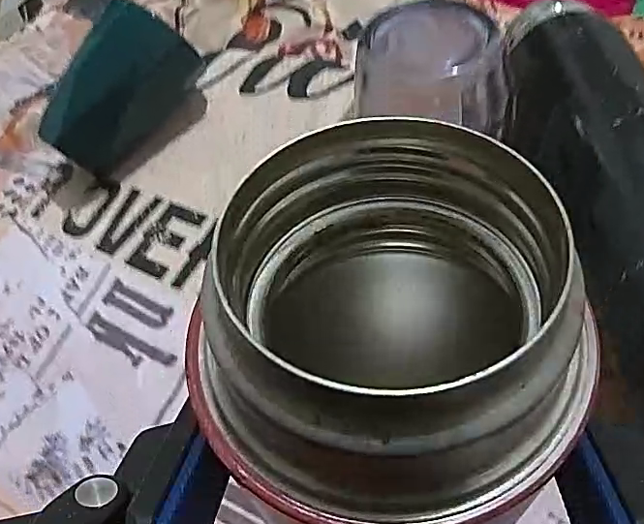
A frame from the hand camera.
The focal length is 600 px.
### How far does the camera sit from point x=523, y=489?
7.8 centimetres.

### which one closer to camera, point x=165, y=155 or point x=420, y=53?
Point x=420, y=53.

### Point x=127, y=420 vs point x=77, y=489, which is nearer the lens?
Point x=77, y=489.

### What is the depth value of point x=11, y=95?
51.0 centimetres.

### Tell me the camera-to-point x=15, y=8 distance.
118.5 centimetres.

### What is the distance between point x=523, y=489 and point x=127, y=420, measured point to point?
19.8 centimetres.

